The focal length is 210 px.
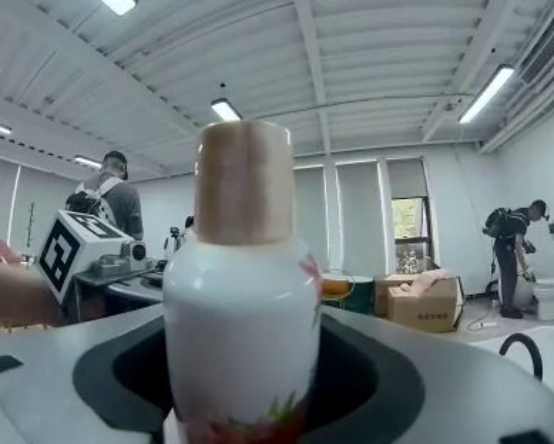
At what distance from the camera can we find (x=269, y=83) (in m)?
2.466

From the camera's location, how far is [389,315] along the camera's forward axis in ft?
9.283

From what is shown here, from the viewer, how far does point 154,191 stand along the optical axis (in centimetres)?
560.0

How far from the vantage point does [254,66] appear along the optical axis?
215.4 cm

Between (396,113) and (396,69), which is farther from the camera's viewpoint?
(396,113)

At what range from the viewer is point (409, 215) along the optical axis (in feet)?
13.628

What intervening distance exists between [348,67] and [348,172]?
244.3cm

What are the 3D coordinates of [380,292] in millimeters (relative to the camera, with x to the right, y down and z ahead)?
(1637, 1106, 3247)

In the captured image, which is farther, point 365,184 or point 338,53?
point 365,184

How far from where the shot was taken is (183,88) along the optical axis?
2.403m

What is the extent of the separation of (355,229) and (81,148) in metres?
6.160

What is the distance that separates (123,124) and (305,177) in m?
3.792

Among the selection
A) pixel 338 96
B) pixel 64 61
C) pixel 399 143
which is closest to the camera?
pixel 64 61

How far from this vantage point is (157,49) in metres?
1.671

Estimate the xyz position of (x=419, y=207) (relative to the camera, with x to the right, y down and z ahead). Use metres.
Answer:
(2.905, -0.265, 4.095)

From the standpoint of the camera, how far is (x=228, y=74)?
7.388ft

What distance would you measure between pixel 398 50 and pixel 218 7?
193.2 centimetres
